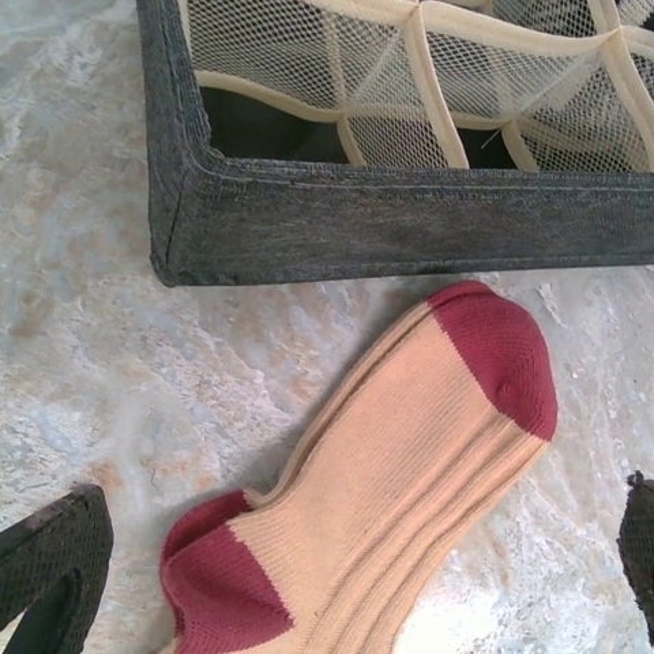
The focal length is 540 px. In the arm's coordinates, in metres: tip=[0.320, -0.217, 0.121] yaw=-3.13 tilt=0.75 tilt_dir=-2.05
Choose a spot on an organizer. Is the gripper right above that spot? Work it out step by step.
Organizer: at (470, 225)
Spot straight below the gripper: (242, 464)
Offset right in the picture ≈ 0.057 m
Offset up in the picture ≈ 0.078 m
Picture right, in the arm's axes = (cos(yaw), sin(yaw)) = (cos(-3.13), sin(-3.13)) = (-1.000, -0.012)
Picture up, in the arm's axes = (-sin(yaw), cos(yaw)) = (0.012, -1.000)
Move = offset right * picture right + offset up * picture up = 0.057 * (-1.000, -0.012) + 0.078 * (0.012, -1.000) = (-0.056, -0.079) m
Goal = tip + move = (0.320, -0.217) + (-0.056, -0.079) = (0.264, -0.296) m
Distance to move = sqrt((-0.056)^2 + (-0.079)^2) = 0.097 m
Lined up (within 0.02 m)? 0.097 >= 0.02, so no
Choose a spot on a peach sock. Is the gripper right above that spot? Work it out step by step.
Peach sock: at (387, 463)
Spot straight below the gripper: (242, 464)
Offset right in the picture ≈ 0.058 m
Offset up in the picture ≈ -0.002 m
Picture right, in the arm's axes = (cos(yaw), sin(yaw)) = (cos(-3.13), sin(-3.13)) = (-1.000, -0.012)
Picture up, in the arm's axes = (-sin(yaw), cos(yaw)) = (0.012, -1.000)
Move = offset right * picture right + offset up * picture up = 0.058 * (-1.000, -0.012) + (-0.002) * (0.012, -1.000) = (-0.058, 0.001) m
Goal = tip + move = (0.320, -0.217) + (-0.058, 0.001) = (0.262, -0.216) m
Distance to move = sqrt((-0.058)^2 + 0.001^2) = 0.058 m
Lined up (within 0.02 m)? 0.058 >= 0.02, so no
